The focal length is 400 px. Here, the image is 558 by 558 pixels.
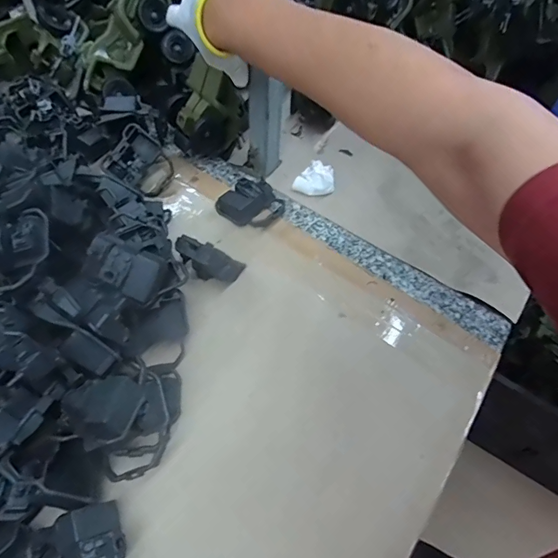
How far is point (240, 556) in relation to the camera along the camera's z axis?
0.33 m

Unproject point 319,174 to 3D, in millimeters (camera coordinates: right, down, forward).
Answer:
(53, -138, 537)

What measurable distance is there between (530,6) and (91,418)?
64.4 cm

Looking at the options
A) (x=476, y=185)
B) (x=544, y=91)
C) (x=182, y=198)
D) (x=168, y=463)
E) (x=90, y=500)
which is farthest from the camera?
(x=544, y=91)

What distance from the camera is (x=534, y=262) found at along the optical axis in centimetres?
21.3

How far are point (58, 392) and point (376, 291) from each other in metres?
0.33

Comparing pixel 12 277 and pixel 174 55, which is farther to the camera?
pixel 174 55

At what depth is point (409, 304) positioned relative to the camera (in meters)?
0.45

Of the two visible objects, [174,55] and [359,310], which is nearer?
[359,310]

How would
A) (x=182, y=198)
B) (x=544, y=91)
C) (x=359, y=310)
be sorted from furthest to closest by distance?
(x=544, y=91) > (x=182, y=198) > (x=359, y=310)

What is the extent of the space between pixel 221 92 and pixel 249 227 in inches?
6.60

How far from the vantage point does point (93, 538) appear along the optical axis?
0.28 metres

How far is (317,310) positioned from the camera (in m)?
0.44

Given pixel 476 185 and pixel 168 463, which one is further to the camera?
pixel 168 463

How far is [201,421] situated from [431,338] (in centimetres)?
25.0

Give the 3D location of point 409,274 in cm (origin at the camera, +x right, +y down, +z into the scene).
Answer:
(15.3, -0.5, 48.1)

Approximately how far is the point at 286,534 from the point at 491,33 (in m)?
0.66

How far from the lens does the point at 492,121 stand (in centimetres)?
23.4

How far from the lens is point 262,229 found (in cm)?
49.1

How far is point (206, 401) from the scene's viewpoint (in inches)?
15.16

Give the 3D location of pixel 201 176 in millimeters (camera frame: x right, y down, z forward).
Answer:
(-103, -136, 542)

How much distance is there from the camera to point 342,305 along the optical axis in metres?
0.44

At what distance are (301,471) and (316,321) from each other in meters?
0.15
